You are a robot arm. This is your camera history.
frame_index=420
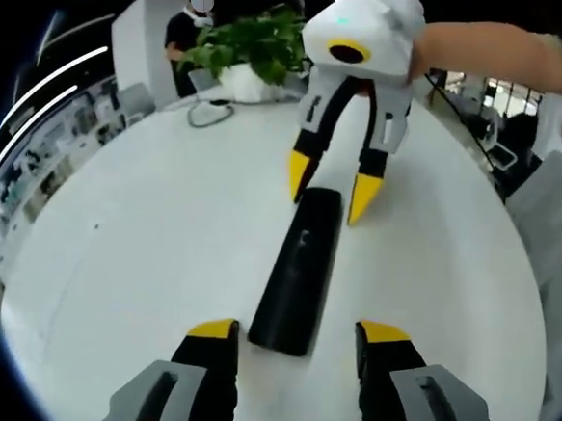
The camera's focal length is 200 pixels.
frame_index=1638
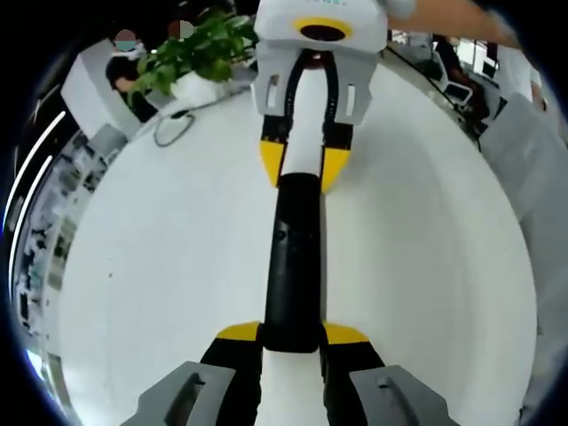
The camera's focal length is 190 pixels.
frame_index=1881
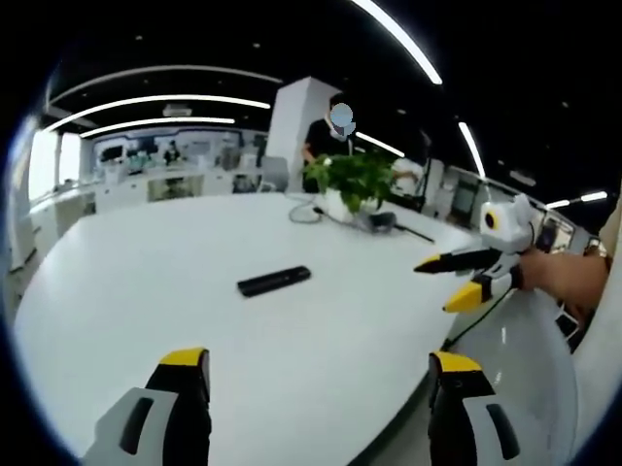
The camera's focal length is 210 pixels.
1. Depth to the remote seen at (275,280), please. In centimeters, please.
37.4 centimetres
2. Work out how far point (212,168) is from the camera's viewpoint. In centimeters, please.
224.5 centimetres
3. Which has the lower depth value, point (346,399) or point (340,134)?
point (346,399)
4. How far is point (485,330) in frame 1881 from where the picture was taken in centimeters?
30.2 centimetres
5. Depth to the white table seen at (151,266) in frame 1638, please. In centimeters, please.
17.9 centimetres
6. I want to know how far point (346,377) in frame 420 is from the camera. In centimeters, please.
9.1 centimetres
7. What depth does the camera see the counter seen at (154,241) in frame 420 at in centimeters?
18.7 centimetres
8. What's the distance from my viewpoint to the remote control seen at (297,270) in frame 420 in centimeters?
13.7 centimetres
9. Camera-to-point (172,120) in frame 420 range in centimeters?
54.8 centimetres
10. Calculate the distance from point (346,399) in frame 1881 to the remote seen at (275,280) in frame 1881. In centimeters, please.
24.4 centimetres
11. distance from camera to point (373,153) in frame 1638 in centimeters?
19.4 centimetres
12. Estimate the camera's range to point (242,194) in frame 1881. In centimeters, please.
111.1 centimetres
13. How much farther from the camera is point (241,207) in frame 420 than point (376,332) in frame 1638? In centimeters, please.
10.1 centimetres
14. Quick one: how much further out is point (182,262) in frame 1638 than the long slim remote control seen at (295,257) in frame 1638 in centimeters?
4.4 centimetres
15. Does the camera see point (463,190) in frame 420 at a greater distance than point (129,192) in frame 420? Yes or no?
no
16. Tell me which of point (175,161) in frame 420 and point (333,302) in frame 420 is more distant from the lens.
point (175,161) in frame 420
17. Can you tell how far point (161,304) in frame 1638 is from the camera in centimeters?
15.2 centimetres
